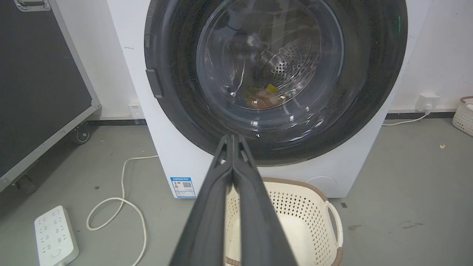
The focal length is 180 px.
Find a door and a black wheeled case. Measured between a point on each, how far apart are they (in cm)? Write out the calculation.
Door: pixel (370, 92), depth ≈ 35.5 cm
Black wheeled case: pixel (37, 92), depth ≈ 71.2 cm
Offset in the image plane ≈ 110.9 cm
Depth offset = 71.2 - 35.5 = 35.7 cm
Total distance = √(offset in the image plane² + depth offset²) = √(110.9² + 35.7²) = 116.5 cm
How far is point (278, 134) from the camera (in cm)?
44.1
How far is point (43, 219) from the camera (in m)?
0.602
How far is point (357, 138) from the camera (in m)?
0.469
